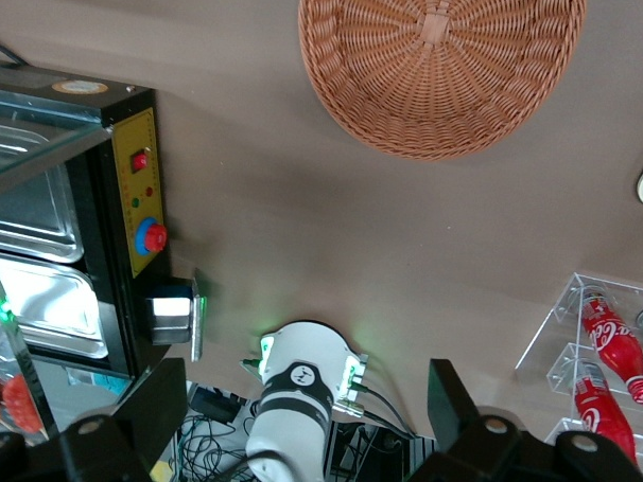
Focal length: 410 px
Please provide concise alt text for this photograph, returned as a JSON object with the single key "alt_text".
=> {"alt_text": "View from a gripper camera of a tabletop with a round wicker basket, a black appliance with a yellow control panel, a white robot arm and red bottles in a clear rack."}
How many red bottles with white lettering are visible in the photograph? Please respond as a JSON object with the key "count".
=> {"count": 2}
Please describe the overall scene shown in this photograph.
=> The photograph shows a plain, greyish-beige surface with a woven wicker basket at the top, a black appliance with a yellow control panel and metal trays on the left, and red bottles in a clear rack on the right. A white robot arm with green lights stands near the bottom centre beside tangled cables, and dark gripper parts enter the view from the lower edge.
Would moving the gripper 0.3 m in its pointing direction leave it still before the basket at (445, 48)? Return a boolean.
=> True
